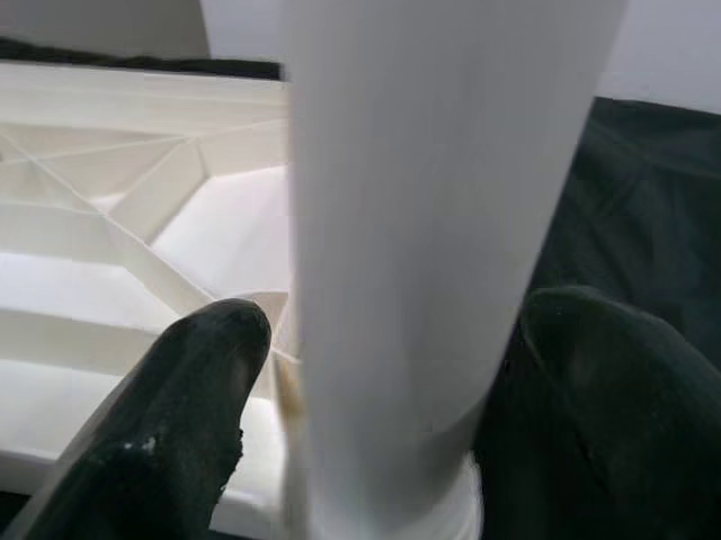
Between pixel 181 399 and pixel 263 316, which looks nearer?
pixel 181 399

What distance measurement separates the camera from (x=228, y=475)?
7.9cm

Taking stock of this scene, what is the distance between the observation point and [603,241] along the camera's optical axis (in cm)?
29.5

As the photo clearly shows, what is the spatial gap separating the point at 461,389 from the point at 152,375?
0.051m

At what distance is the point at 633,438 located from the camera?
0.221ft

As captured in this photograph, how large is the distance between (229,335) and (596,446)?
0.212ft

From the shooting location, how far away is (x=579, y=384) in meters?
0.080

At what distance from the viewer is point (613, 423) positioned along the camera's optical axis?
0.233 ft

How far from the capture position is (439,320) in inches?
3.03

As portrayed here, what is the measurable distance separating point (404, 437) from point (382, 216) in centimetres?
4.1

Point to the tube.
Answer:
(428, 226)

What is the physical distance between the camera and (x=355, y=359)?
0.233ft

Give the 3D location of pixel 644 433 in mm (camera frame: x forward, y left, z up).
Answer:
(66, -41, -24)

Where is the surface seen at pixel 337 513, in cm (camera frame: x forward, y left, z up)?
(11.3, 0.6, -6.1)

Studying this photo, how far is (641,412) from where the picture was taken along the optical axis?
0.067 meters

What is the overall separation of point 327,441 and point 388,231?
4.9 centimetres

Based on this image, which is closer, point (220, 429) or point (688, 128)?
point (220, 429)
